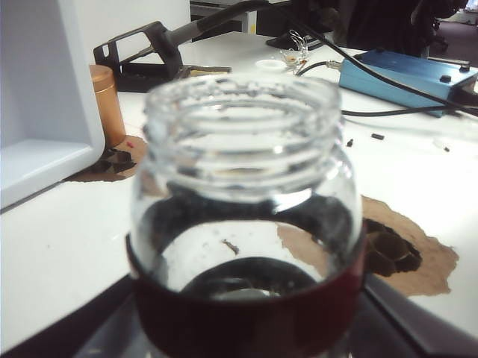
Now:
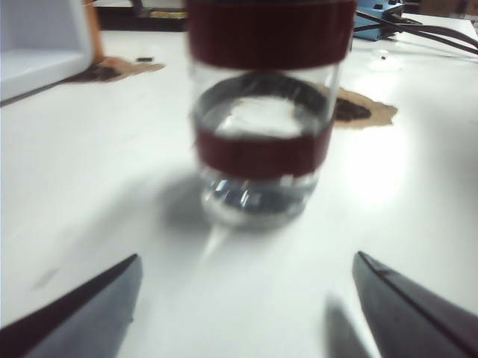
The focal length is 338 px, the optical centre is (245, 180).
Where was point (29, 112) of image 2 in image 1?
[18, 229]
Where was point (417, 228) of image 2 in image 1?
out of view
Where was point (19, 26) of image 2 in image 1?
[23, 121]
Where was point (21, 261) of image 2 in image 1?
out of view
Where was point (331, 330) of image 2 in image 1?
out of view
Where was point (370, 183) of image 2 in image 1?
out of view
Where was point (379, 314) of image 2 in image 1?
on the gripper
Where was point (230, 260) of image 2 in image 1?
out of view
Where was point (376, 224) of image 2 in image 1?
out of view
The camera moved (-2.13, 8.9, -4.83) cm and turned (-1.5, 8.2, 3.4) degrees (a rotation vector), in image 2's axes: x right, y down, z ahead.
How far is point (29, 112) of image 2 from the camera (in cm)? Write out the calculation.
Same point in image 1: (18, 229)
Lens distortion: small
Without the rotation = (18, 229) rotated by (1.5, -8.2, -3.4) degrees = (-55, 242)
Shift in y = 242 - 112 = 130 px
Pixels from centre = 242 - 180 = 62 px
Depth = (focal length * move down - pixels from centre * move ahead) / shift = (338 * 8.9 - 62 * (-4.83)) / 130 = (3008.2 - (-299.46)) / 130 = 3307.66 / 130 = 25.4 cm
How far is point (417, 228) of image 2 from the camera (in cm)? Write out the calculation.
Same point in image 1: out of view, so can't triangulate
Depth ≈ 17.3 cm
